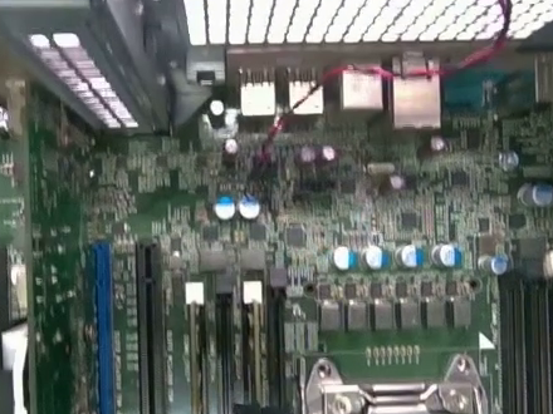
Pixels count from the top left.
<question>How far is the spot at pixel (x=509, y=153) from where the picture was taken?</question>
<answer>21.0 cm</answer>
<question>what is distance between the silver CPU socket located at (x=399, y=410) and the white end clips located at (x=196, y=292)</question>
<answer>9.3 cm</answer>
<question>For this photo, is the white end clips located at (x=196, y=292) or the spot at pixel (x=55, y=385) closer to the camera?</question>
<answer>the spot at pixel (x=55, y=385)</answer>
<question>How far away does the spot at pixel (x=489, y=231) sit from the point where this was shot?</question>
<answer>20.9 cm</answer>
